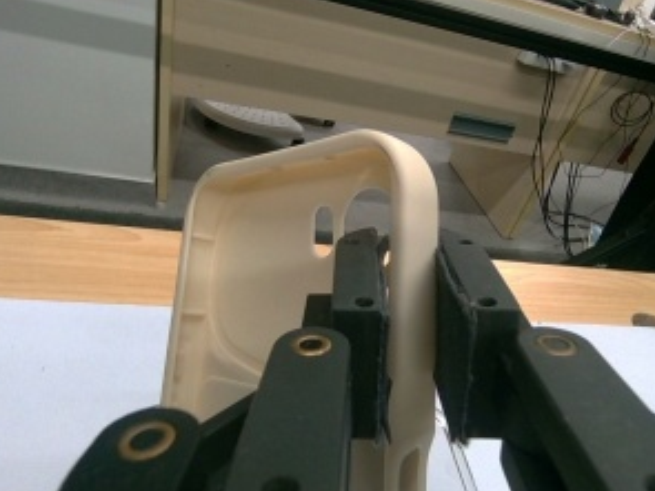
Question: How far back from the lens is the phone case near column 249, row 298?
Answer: Approximately 5.3 in.

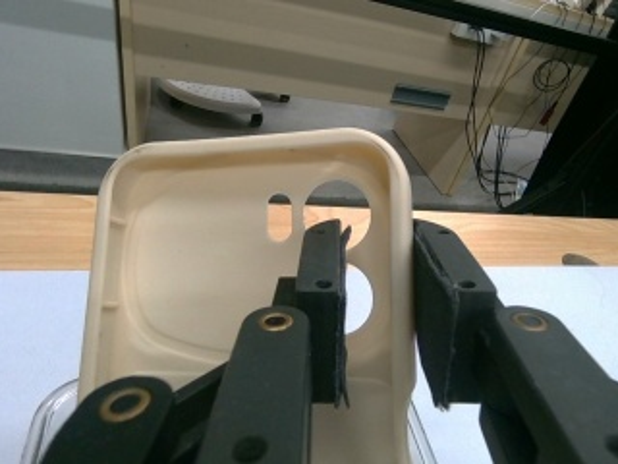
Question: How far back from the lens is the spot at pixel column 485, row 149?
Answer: Approximately 62.3 in.

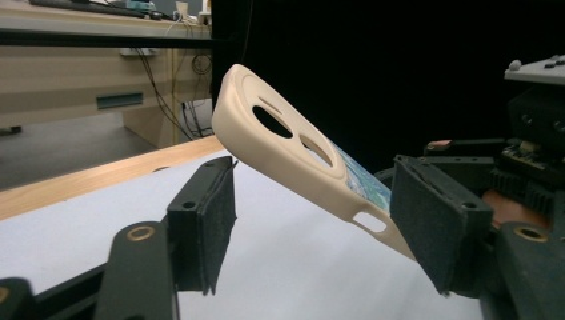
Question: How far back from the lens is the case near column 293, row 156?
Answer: Approximately 3.7 in.

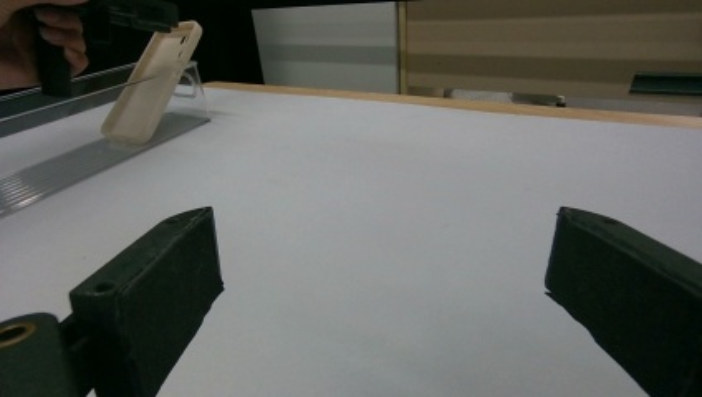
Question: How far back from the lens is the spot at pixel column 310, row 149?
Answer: Approximately 14.4 in.

